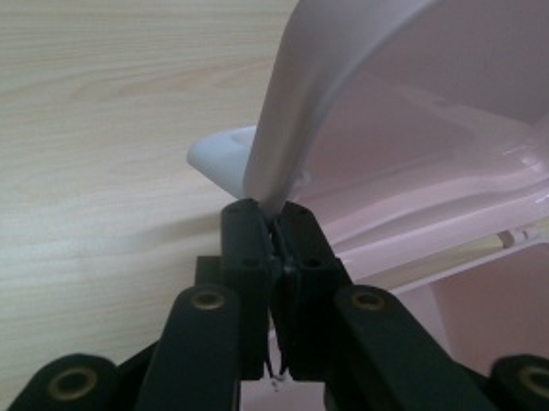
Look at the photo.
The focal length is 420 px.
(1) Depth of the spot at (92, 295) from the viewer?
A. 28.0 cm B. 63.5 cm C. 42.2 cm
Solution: A.
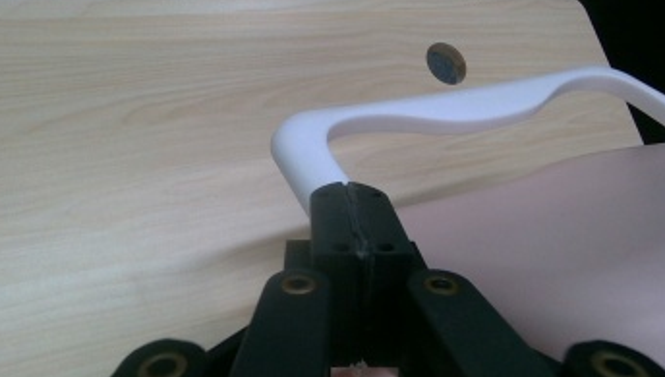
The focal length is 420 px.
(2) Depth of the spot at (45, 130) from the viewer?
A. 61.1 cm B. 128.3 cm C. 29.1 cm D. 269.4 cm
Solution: C.
